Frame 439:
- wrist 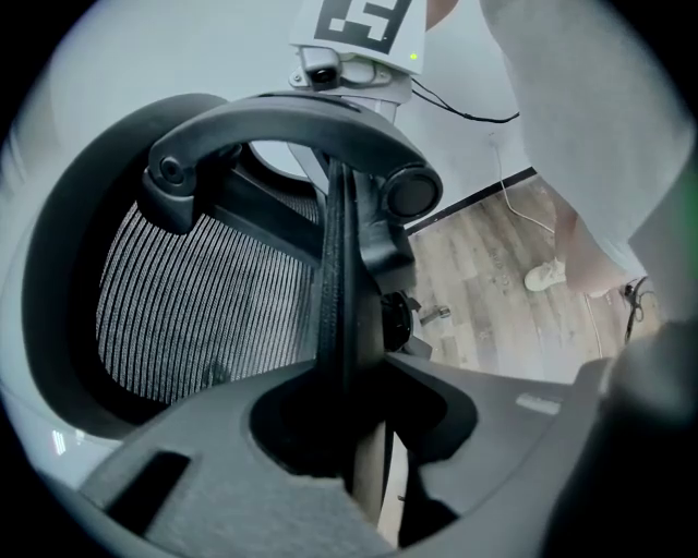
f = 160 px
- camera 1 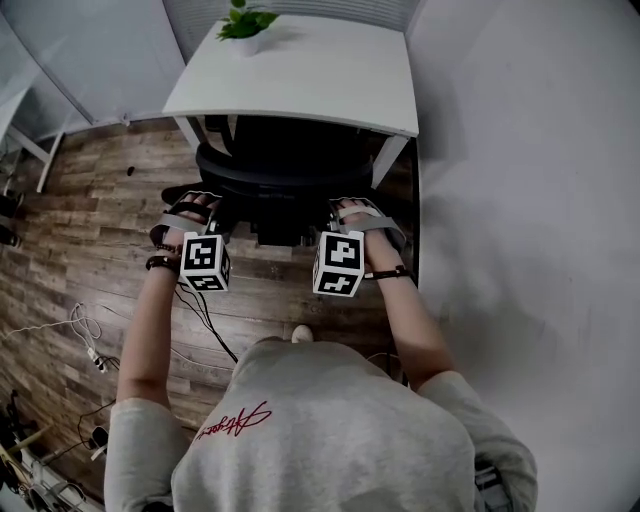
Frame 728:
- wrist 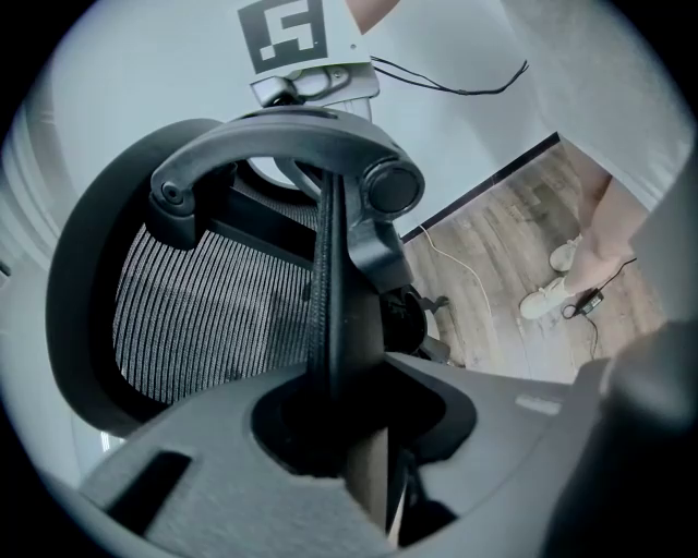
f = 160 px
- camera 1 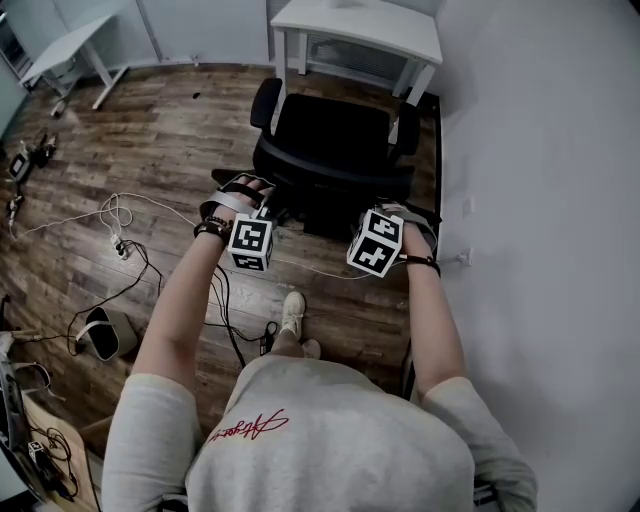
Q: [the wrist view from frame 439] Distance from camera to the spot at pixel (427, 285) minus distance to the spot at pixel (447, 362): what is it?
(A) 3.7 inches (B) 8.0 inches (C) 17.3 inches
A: (B)
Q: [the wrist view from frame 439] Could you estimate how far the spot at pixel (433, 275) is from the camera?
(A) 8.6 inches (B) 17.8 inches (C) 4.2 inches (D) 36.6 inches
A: (D)
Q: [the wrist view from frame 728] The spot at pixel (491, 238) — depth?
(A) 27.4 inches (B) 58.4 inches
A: (A)
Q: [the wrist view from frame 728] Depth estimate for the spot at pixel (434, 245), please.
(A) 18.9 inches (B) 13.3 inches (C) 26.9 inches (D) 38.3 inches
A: (D)
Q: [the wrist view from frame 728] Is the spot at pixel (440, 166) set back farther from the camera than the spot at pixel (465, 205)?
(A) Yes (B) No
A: (B)
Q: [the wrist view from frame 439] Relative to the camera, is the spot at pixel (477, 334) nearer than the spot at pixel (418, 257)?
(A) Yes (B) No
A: (A)
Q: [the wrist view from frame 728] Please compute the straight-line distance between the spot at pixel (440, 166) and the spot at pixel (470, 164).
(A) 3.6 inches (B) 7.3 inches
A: (B)
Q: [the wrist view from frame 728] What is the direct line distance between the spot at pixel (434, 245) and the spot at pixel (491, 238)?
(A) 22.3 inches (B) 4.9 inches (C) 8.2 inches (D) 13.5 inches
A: (D)
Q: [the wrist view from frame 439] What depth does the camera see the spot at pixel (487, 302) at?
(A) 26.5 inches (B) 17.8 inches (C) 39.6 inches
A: (A)
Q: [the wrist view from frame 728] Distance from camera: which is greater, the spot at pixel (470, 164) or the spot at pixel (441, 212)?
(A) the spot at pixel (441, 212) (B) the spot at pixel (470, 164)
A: (A)
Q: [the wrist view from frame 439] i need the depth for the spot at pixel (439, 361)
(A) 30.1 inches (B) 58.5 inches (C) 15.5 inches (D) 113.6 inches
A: (A)
